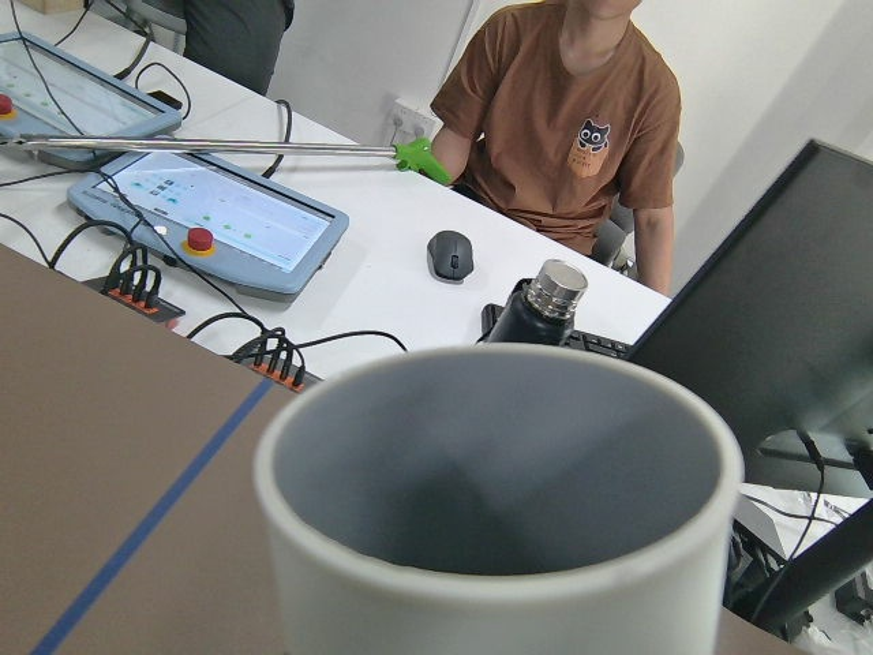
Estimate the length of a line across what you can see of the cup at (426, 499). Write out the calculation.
True span ≈ 7.6 cm
Opposite edges: (259, 499), (734, 499)
Span in pixels = 734 − 259 = 475 px
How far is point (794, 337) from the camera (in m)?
0.47
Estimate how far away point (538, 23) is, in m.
1.31
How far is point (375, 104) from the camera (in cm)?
242.2
